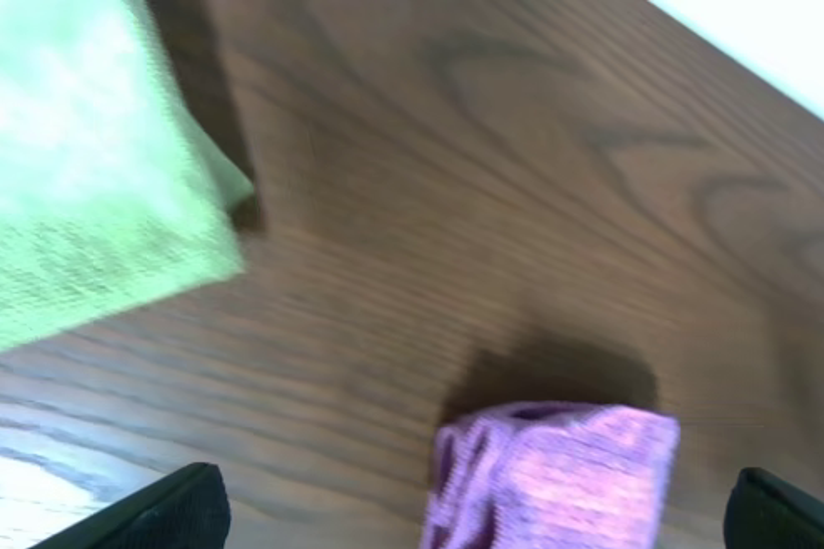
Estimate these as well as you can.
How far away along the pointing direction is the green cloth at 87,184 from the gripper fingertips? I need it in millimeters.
Approximately 111 mm

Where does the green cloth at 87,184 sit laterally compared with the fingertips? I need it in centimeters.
Left: 13 cm

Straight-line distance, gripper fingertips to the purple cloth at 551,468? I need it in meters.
Approximately 0.19 m

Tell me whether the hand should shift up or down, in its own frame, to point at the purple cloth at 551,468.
Down

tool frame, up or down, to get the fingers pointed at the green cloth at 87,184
Up

